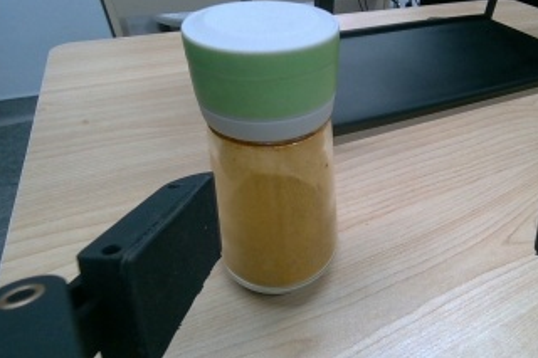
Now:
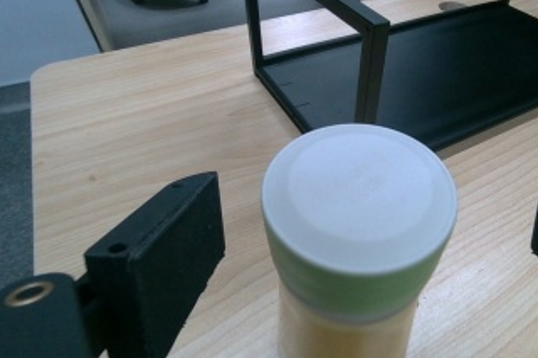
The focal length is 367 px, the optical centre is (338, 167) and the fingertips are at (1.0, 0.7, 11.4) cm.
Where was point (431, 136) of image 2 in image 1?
[399, 106]
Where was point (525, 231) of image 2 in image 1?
[474, 182]
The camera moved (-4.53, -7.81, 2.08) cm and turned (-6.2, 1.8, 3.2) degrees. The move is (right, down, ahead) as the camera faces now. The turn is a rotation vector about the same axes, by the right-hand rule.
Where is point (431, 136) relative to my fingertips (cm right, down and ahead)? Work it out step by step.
Match in image 1: (399, 106)
Lens distortion: small
Without the rotation = (399, 106) rotated by (6.2, -1.8, -3.2) degrees = (384, 62)
Parallax in y = 62 - 136 = -74 px
Pixels from centre = 62 - 167 = -105 px
Depth = (focal length * move down - pixels from centre * move ahead) / parallax = (367 * (-7.81) - (-105) * 2.08) / (-74) = (-2866.27 - (-218.4)) / (-74) = -2647.87 / (-74) = 35.8 cm
Right of the camera = (x - centre x) * depth / focal length = (431 - 338) * 35.8 / 367 = 9.1 cm
Down from the camera = (y - centre y) * depth / focal length = (136 - 167) * 35.8 / 367 = -3.0 cm
Offset = (right, down, depth) - fingertips = (9.1, -3.0, 35.8) - (1.0, 0.7, 11.4) = (8.1, -3.7, 24.4) cm
Between the fingers? no
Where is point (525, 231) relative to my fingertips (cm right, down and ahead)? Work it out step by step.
Match in image 1: (474, 182)
Lens distortion: small
Without the rotation = (474, 182) rotated by (6.2, -1.8, -3.2) degrees = (461, 135)
Parallax in y = 135 - 231 = -96 px
Pixels from centre = 135 - 167 = -32 px
Depth = (focal length * move down - pixels from centre * move ahead) / parallax = (367 * (-7.81) - (-32) * 2.08) / (-96) = (-2866.27 - (-66.56)) / (-96) = -2799.71 / (-96) = 29.2 cm
Right of the camera = (x - centre x) * depth / focal length = (525 - 338) * 29.2 / 367 = 14.9 cm
Down from the camera = (y - centre y) * depth / focal length = (231 - 167) * 29.2 / 367 = 5.1 cm
Offset = (right, down, depth) - fingertips = (14.9, 5.1, 29.2) - (1.0, 0.7, 11.4) = (13.9, 4.4, 17.8) cm
Between the fingers? no
